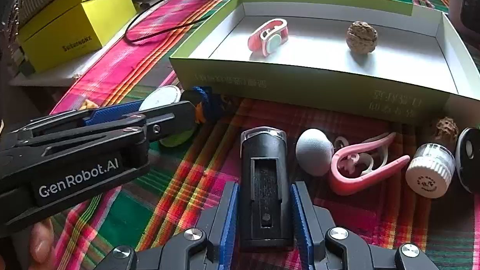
<question>narrower than 8.7 millimeters, the white ball @ (x=314, y=149)? Write 1 for yes and 0 for no.</question>
<answer>0</answer>
<question>Is it the white ball @ (x=314, y=149) or the pink clip @ (x=271, y=35) that's closer to the camera?</question>
<answer>the white ball</answer>
<question>How long would a straight line from the white ball @ (x=314, y=149) to the pink clip @ (x=271, y=35) be? In mm, please.</question>
<answer>130 millimeters</answer>
